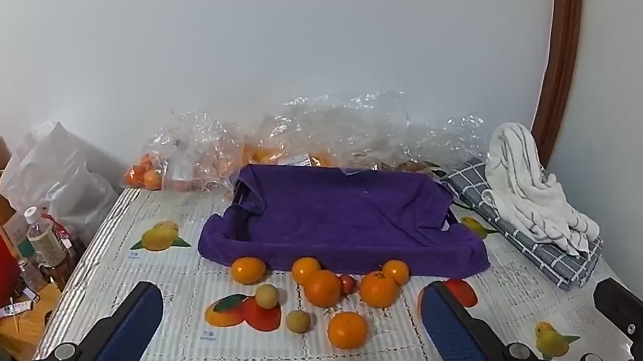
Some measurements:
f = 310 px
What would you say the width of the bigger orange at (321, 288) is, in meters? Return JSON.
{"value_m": 0.040}

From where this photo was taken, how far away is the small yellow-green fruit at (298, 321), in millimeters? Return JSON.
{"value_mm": 298}

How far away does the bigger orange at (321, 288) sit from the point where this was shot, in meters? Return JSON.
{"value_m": 0.321}

